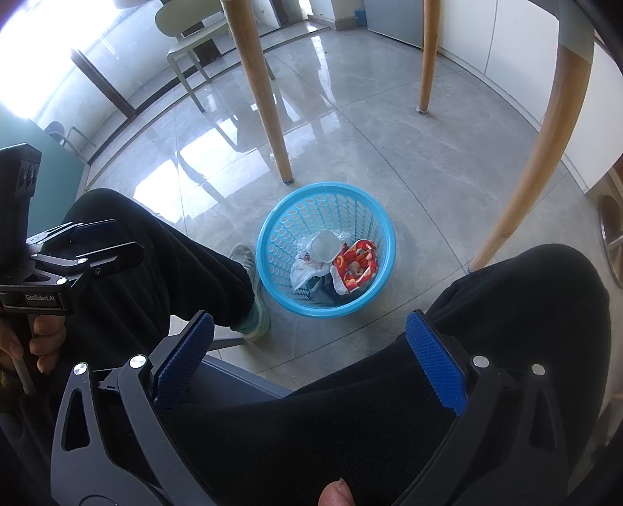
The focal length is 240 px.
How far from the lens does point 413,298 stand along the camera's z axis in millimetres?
654

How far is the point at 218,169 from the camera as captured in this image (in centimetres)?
100.4

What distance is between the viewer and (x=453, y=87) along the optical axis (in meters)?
0.902

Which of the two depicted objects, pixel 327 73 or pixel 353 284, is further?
pixel 327 73

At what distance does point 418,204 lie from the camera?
2.446ft

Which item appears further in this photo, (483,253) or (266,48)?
(266,48)

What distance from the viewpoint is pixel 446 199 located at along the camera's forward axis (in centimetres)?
73.1

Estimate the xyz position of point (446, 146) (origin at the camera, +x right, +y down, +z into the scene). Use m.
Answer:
(0.543, -0.403, 0.799)

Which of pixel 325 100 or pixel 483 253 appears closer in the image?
pixel 483 253

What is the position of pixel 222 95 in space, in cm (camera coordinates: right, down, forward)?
(-57.6, -97.4, 125.9)

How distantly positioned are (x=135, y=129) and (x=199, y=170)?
125.1 cm

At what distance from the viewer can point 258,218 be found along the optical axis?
86.7cm

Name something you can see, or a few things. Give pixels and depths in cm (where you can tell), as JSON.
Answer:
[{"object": "blue perforated basket", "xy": [384, 234]}, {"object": "red snack wrapper", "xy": [356, 267], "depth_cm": 55.4}, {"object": "white plastic cup", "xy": [323, 246], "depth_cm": 56.6}]

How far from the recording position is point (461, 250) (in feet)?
2.184

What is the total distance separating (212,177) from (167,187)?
30.1 cm

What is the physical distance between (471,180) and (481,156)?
152 mm

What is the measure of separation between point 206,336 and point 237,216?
2.750ft

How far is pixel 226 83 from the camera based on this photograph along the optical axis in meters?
1.317
